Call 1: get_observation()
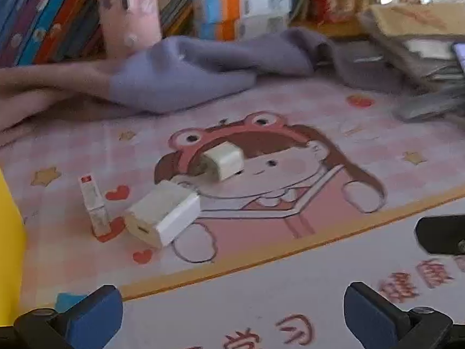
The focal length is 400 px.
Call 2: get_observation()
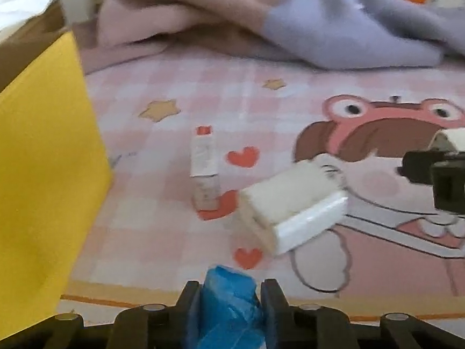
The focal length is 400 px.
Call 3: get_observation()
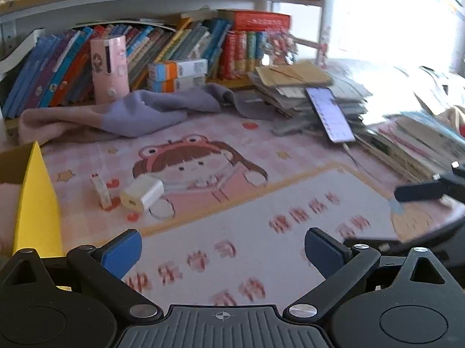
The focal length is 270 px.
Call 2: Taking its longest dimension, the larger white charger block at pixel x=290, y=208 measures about 0.064 m.
